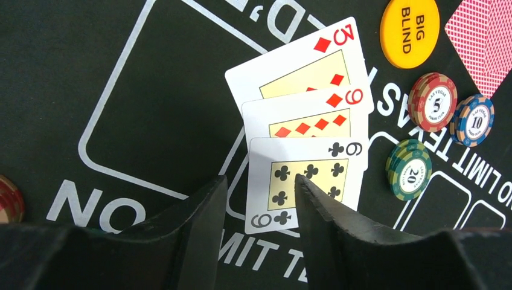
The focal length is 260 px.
For alignment with the card at (319, 63), the direction of travel is right.
To be level with the card at (319, 63), the gripper must still advance 0.06 m.
